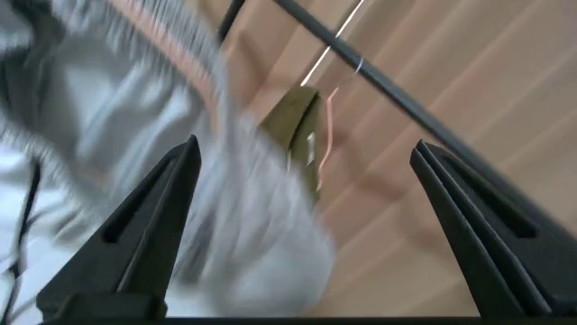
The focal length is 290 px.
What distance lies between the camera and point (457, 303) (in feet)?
2.232

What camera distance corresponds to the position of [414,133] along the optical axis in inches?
22.87

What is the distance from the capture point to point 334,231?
751 millimetres
